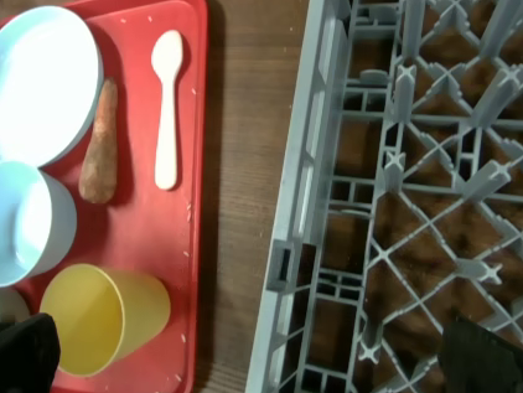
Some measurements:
the white spoon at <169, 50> offset above or below gripper aim (wrist camera): up: 3.0 cm
the red serving tray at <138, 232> distance along gripper axis: 25.1 cm
the white spoon ahead of fingertips along the gripper's axis: 33.8 cm
end effector lateral offset to the light blue bowl at <17, 221>: left: 24.7 cm
